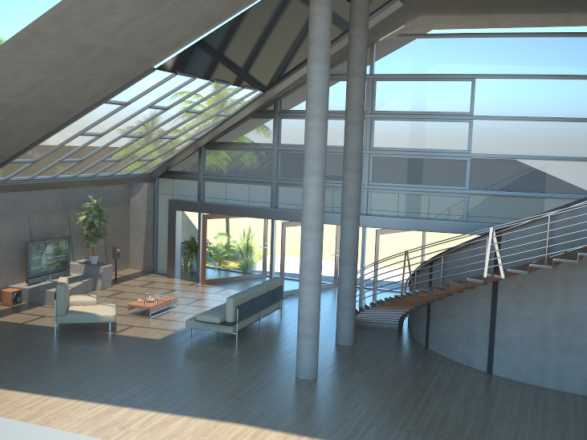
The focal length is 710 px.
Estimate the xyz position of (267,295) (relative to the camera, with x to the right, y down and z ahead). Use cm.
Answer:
(-58, 163, 1547)

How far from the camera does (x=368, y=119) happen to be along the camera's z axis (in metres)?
17.8

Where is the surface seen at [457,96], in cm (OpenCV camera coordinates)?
(391, -294, 1709)

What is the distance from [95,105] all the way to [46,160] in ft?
8.63

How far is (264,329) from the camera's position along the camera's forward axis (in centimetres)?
1528

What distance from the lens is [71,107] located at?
41.9 feet

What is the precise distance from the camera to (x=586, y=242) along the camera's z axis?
38.3 ft

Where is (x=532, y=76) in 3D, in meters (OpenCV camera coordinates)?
(5.53, -3.31, 16.59)

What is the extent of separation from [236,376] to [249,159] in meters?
8.39

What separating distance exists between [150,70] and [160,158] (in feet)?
22.1

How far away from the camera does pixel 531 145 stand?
55.1 feet

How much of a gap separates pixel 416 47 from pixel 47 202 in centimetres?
1003

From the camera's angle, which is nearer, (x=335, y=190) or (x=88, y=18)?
(x=88, y=18)

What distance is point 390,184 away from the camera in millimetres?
17753

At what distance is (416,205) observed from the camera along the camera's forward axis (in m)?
17.6

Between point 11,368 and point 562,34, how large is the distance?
44.5 feet

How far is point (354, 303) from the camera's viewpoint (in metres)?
14.3

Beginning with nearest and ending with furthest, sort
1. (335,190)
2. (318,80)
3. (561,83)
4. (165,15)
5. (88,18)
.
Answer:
(88,18)
(165,15)
(318,80)
(561,83)
(335,190)

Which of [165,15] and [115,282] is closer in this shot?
[165,15]

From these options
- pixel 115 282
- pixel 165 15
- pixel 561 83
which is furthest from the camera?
pixel 115 282

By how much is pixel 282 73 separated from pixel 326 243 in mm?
5304

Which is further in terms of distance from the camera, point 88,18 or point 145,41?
point 145,41

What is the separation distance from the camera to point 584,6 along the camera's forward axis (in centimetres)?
1536
